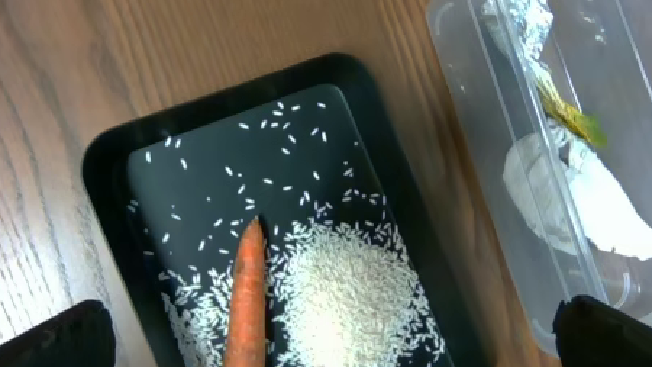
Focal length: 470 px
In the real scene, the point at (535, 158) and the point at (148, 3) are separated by 10.6 inches, point to point.
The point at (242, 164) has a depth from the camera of 12.5 inches.
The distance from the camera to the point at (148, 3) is 12.2 inches.
